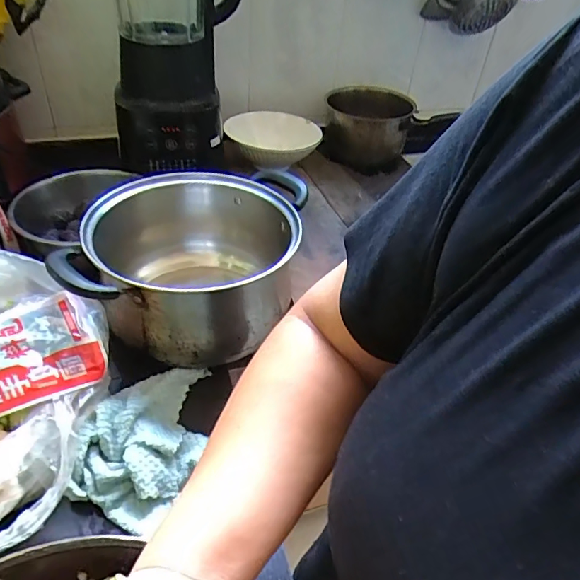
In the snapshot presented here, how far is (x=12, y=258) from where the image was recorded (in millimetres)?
513

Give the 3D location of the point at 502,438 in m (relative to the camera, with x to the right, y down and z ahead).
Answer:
(0.080, 0.056, 0.177)

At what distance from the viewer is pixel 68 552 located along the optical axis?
1.125 feet

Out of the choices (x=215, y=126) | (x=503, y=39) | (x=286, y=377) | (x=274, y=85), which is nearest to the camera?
(x=286, y=377)

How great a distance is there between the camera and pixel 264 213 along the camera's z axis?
2.148 ft

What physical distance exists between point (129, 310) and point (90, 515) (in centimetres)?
20.4

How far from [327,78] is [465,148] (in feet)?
2.997

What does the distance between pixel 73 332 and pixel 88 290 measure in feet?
0.187

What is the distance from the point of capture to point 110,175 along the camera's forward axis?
0.810 m

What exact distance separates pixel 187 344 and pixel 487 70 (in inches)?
42.40

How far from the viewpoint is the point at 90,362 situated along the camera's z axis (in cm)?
47.5

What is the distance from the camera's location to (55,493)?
1.311ft

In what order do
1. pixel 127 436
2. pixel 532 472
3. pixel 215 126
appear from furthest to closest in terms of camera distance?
pixel 215 126 → pixel 127 436 → pixel 532 472

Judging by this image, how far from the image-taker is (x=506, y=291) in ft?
0.652

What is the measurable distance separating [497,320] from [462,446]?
0.054 metres

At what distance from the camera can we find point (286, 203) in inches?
25.05

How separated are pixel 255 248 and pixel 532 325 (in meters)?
0.522

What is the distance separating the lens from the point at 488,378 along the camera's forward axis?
18.8 centimetres

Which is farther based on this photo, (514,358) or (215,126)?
(215,126)

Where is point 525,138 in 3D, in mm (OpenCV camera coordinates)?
(104, -67, 208)

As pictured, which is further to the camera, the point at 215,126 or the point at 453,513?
the point at 215,126

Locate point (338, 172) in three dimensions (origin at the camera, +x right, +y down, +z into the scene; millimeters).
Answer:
(95, -230, 929)
